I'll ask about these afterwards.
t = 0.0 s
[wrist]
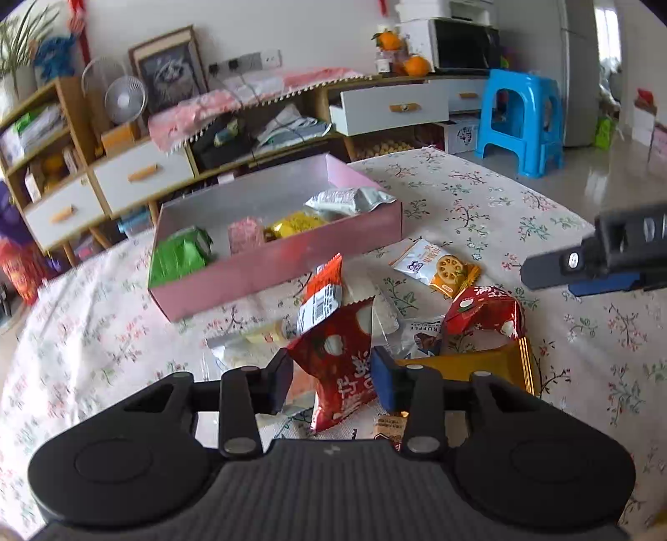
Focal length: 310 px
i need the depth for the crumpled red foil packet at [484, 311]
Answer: Measured from the camera, the crumpled red foil packet at [484, 311] is 18.8 cm away.
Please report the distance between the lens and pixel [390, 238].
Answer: By my estimate, pixel [390, 238] is 30.1 cm from the camera.
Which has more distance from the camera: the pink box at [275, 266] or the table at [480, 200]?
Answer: Between the table at [480, 200] and the pink box at [275, 266], the object deeper in the scene is the table.
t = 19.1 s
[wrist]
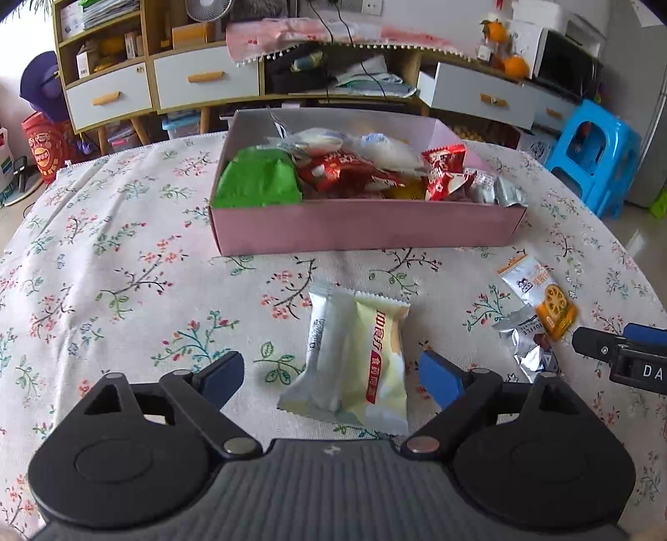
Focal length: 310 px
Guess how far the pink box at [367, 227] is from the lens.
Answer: The estimated depth of the pink box at [367, 227] from the camera is 20.8 cm.
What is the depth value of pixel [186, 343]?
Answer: Relative to the camera, pixel [186, 343] sits at a depth of 16.3 cm.
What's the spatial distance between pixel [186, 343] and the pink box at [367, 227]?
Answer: The 3D distance between pixel [186, 343] and the pink box at [367, 227] comes to 13.8 cm.
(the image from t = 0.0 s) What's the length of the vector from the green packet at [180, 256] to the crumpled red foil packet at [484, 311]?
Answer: The 3D distance between the green packet at [180, 256] and the crumpled red foil packet at [484, 311] comes to 23.4 cm.
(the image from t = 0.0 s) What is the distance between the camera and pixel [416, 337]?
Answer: By my estimate, pixel [416, 337] is 19.8 cm from the camera.
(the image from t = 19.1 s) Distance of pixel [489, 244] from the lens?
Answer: The depth at pixel [489, 244] is 24.1 cm.
